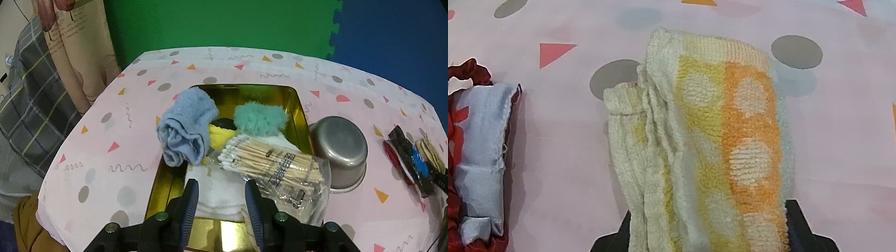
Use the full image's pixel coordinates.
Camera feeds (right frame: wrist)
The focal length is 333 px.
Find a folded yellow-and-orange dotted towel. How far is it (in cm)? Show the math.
Position in the image: (717, 168)
Edges: (629, 212), (785, 193)
Apparent span = sqrt((785 - 629)^2 + (212 - 193)^2) = 157 px
Actual span ≈ 5.0 cm
Depth = focal length * actual span / apparent span = 333 * 5.0 / 157 = 10.6 cm
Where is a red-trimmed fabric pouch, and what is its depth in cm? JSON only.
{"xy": [464, 168], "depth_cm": 11.3}
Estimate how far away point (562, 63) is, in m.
0.18
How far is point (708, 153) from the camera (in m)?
0.10
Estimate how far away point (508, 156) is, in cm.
13.6
